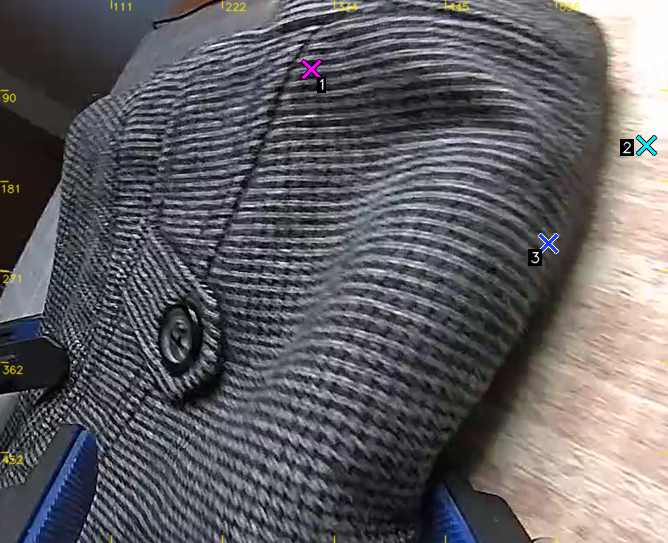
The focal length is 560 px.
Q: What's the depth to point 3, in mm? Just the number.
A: 97
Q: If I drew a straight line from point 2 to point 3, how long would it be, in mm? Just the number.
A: 38
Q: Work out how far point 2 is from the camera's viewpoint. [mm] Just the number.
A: 106
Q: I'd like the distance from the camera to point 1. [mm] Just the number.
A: 118
